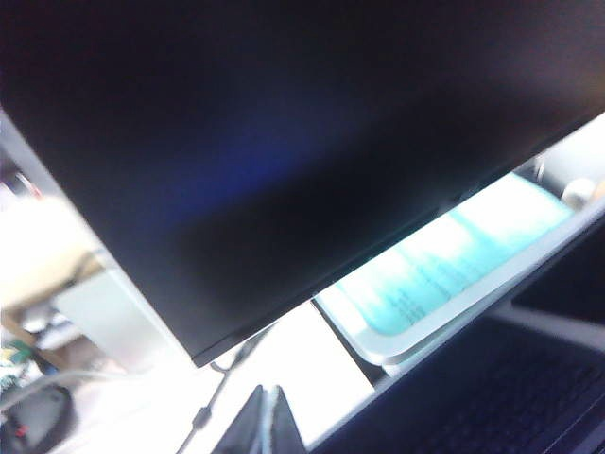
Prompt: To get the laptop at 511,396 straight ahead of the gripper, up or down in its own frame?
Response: down

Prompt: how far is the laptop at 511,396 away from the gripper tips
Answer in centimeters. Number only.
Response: 38.5

